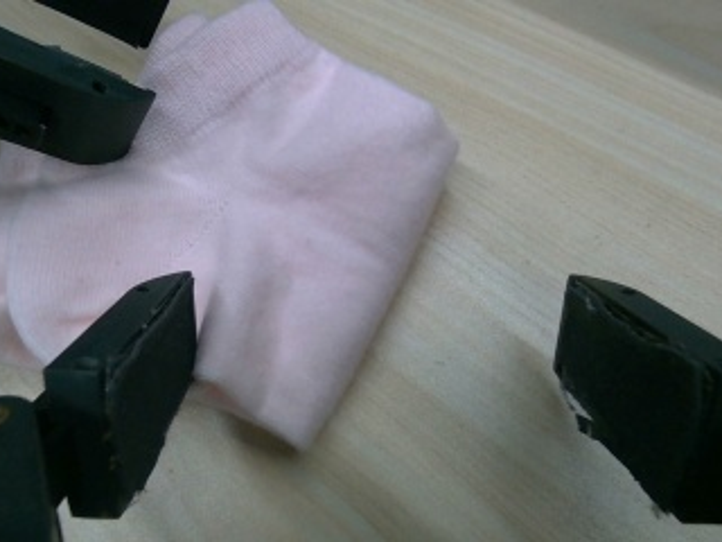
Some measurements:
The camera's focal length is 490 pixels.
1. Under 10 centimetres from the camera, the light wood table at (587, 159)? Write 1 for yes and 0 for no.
0
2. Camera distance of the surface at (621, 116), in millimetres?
Roughly 143 millimetres from the viewpoint.
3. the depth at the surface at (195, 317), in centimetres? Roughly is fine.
The camera is 9 centimetres from the surface at (195, 317).
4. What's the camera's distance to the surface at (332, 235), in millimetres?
Roughly 98 millimetres.
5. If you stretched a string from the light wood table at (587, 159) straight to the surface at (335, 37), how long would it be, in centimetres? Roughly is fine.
Looks like 9 centimetres.
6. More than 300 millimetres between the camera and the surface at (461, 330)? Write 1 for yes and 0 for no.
0
